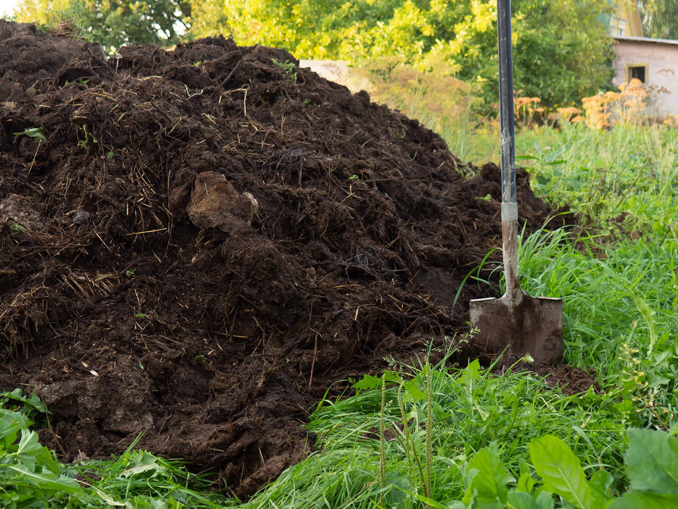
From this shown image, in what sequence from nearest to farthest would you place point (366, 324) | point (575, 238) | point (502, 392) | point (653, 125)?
1. point (502, 392)
2. point (366, 324)
3. point (575, 238)
4. point (653, 125)

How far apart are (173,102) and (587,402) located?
2375 mm

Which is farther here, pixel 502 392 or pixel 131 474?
pixel 502 392

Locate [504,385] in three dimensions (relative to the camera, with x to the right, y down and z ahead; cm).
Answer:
(61, 49, 251)

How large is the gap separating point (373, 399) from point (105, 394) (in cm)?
100

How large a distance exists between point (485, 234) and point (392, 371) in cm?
150

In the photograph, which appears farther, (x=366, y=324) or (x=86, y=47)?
(x=86, y=47)

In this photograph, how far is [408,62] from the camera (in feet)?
40.6

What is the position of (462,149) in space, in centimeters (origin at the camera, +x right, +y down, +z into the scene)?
(126, -109, 685)

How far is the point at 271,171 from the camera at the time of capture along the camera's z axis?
3.24 metres

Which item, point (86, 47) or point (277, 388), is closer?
point (277, 388)

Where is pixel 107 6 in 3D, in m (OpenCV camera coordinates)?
(-7.44, -7.98, 19.87)

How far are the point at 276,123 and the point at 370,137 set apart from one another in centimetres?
73

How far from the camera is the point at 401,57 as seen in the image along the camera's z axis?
29.0ft

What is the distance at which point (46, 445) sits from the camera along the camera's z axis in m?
2.12

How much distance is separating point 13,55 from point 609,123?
8.18m

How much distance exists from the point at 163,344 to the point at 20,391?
567mm

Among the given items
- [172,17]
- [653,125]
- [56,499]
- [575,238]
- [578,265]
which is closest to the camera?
[56,499]

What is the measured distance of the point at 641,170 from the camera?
545 centimetres

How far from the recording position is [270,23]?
15.2 meters

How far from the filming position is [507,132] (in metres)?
2.95

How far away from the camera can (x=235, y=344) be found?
105 inches

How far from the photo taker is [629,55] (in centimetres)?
2260
